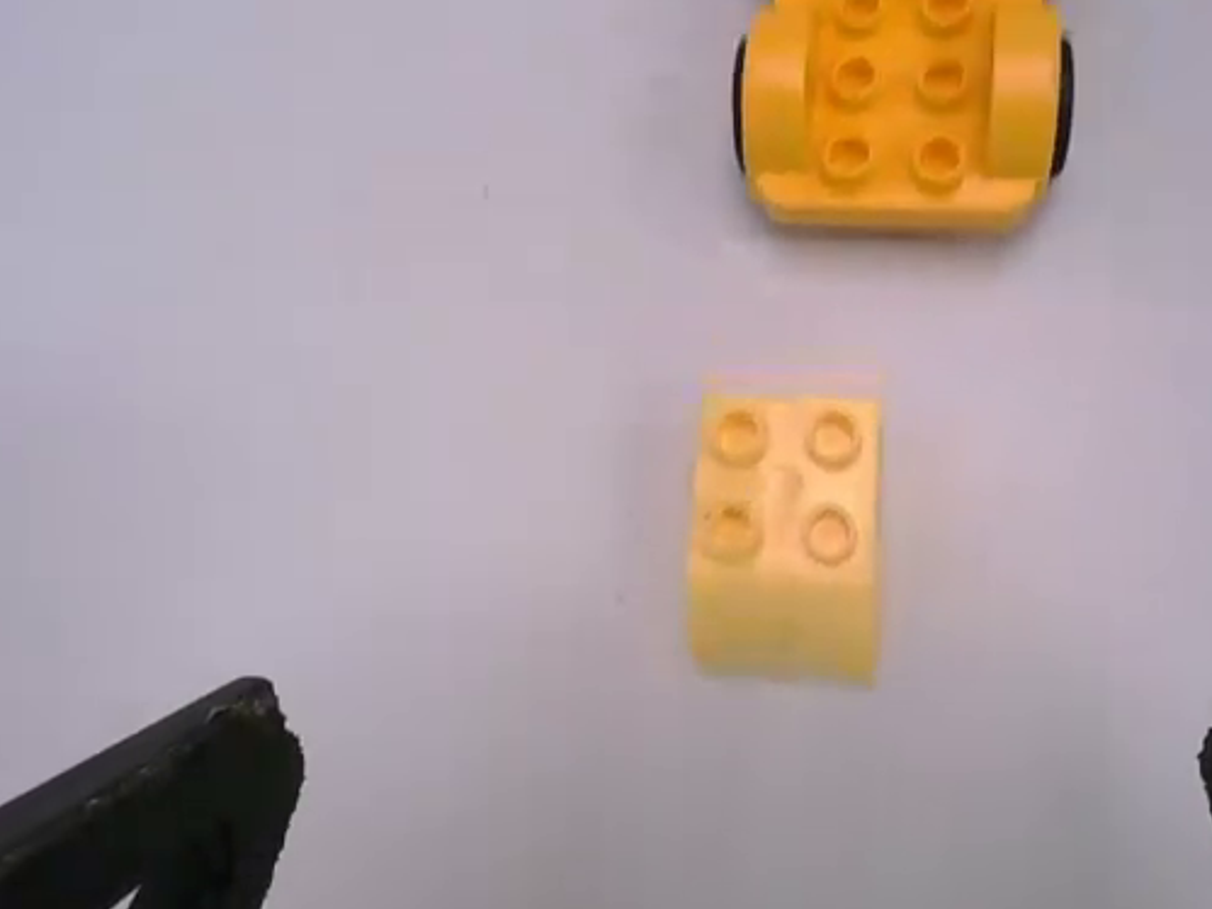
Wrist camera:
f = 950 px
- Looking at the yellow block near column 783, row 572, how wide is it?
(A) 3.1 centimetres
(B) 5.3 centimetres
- A
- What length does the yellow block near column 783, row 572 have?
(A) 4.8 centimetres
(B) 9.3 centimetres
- A
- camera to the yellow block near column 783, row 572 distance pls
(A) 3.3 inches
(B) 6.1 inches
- B
